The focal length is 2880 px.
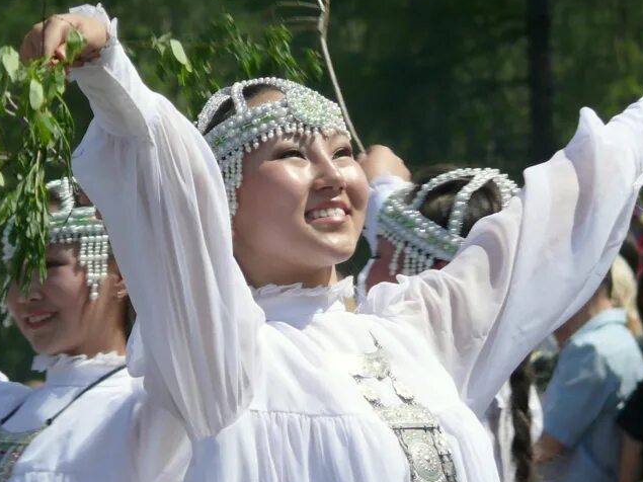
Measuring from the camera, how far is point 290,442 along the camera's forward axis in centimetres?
443

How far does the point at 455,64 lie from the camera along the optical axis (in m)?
18.9

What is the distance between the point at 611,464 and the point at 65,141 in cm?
482

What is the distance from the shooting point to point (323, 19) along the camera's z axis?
20.7 ft

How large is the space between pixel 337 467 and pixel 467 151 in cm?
1567

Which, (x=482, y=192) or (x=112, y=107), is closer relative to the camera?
(x=112, y=107)

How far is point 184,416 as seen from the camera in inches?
173

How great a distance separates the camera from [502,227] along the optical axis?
5173mm

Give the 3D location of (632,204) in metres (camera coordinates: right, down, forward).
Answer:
(0.58, -0.07, 5.33)

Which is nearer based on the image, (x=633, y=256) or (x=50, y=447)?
(x=50, y=447)

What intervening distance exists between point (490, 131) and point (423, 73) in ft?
2.84

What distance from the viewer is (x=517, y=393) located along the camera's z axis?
21.8 ft

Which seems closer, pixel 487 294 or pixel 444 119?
pixel 487 294

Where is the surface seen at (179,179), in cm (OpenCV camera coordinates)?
(-21, -9, 424)

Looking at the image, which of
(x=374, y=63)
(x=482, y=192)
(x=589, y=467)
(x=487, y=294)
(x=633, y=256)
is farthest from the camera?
(x=374, y=63)

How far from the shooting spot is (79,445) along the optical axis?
5.76 m

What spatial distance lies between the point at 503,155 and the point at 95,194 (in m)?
15.5

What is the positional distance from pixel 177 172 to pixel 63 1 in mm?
15566

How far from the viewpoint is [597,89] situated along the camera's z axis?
19.1 m

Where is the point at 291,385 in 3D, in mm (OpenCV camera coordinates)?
(-48, 227, 4532)

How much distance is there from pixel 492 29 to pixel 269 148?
13874mm

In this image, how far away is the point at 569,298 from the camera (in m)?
5.20

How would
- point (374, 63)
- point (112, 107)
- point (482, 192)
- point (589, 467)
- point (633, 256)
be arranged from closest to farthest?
point (112, 107), point (482, 192), point (589, 467), point (633, 256), point (374, 63)
